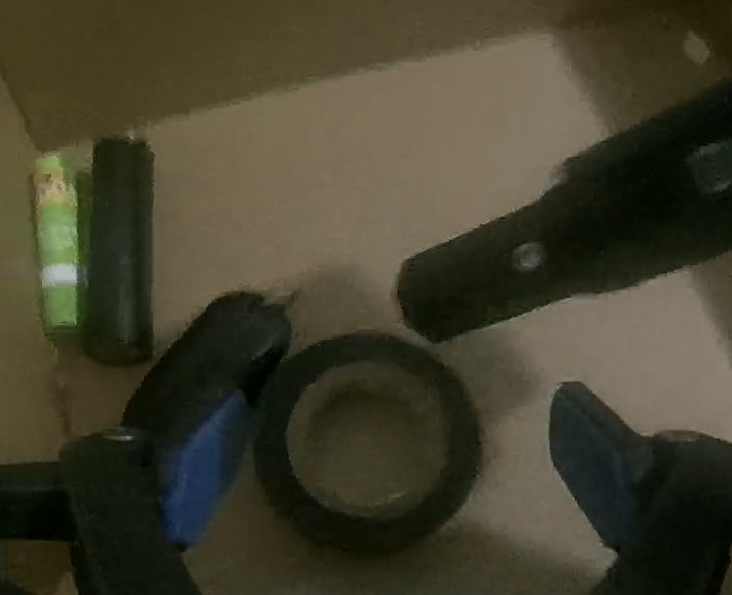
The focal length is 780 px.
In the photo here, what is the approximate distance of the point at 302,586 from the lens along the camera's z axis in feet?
0.74

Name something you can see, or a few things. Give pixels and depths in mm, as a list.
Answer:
- black tape roll [368, 444]: 239 mm
- green tube [56, 237]: 251 mm
- black cylinder [122, 247]: 250 mm

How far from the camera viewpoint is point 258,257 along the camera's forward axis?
10.64 inches

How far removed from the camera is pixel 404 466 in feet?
0.77

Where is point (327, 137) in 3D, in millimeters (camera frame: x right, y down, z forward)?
(-15, -61, 291)

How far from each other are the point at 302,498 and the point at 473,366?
0.250 feet

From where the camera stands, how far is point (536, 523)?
238mm

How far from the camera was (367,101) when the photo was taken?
0.976ft

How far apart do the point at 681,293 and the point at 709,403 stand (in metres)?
0.04

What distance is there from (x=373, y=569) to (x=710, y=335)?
14.6 cm

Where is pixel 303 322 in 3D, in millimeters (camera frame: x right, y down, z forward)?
(-21, 9, 262)

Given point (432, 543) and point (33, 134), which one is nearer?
point (432, 543)

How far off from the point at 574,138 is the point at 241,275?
140 mm

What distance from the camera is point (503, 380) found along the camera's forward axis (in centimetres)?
25.7

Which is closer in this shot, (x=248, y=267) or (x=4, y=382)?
(x=4, y=382)

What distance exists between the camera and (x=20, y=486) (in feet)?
0.30

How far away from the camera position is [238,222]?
0.28m

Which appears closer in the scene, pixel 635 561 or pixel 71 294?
pixel 635 561
